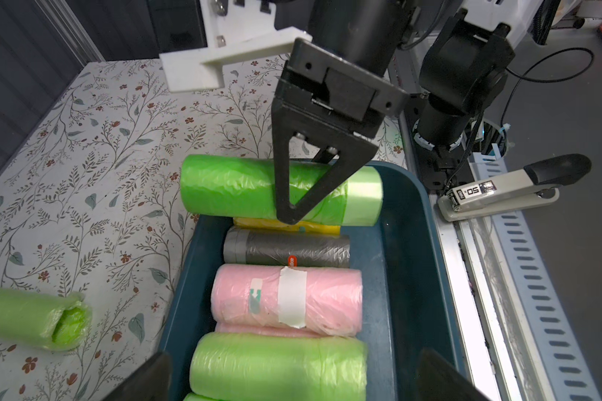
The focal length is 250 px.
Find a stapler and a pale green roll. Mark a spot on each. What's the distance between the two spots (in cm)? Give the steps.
Stapler: at (506, 188), depth ~ 29.2 cm
Pale green roll: at (17, 317), depth ~ 26.5 cm
Gap in the image plane ~ 56.0 cm
Depth gap = 29.2 - 26.5 = 2.7 cm
Total distance = sqrt(gap in the image plane**2 + depth gap**2) = sqrt(56.0**2 + 2.7**2) = 56.1 cm
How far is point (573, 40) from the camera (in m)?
0.485
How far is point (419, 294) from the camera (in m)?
0.251
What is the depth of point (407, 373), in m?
0.246
